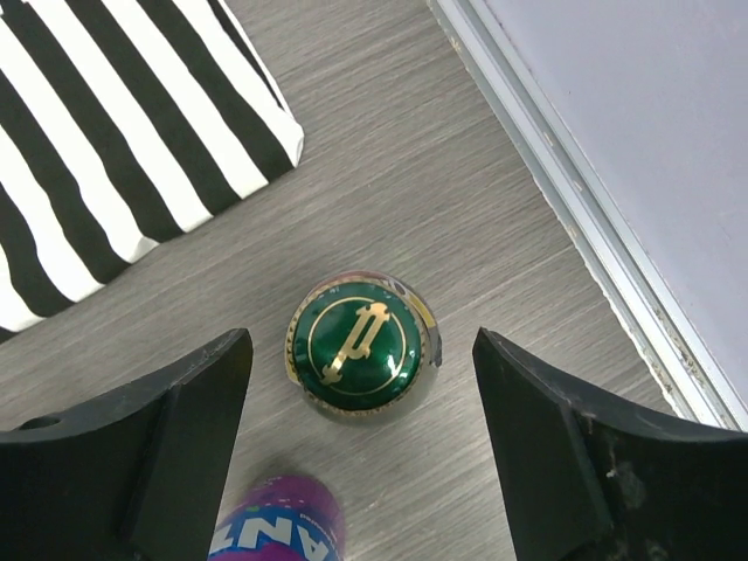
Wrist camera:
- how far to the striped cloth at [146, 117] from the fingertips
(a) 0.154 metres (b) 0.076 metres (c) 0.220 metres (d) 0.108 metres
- c
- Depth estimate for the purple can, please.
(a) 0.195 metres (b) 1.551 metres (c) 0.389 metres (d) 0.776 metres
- a
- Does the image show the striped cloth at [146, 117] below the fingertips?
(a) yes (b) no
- b
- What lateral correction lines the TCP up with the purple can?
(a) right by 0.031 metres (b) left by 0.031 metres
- b
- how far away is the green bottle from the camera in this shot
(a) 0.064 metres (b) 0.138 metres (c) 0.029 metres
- b
